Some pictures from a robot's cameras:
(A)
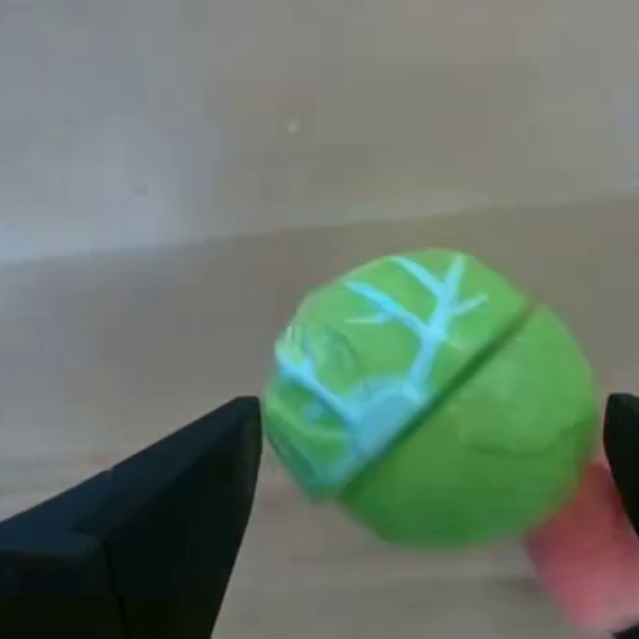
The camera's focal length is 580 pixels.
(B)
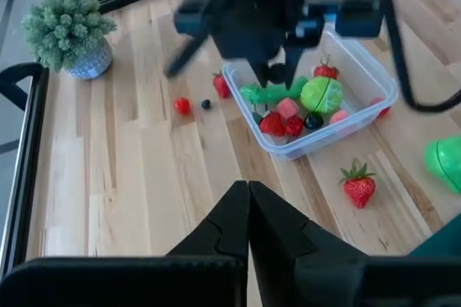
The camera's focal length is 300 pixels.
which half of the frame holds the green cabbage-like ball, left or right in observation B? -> right
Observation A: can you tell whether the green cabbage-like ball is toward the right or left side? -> right
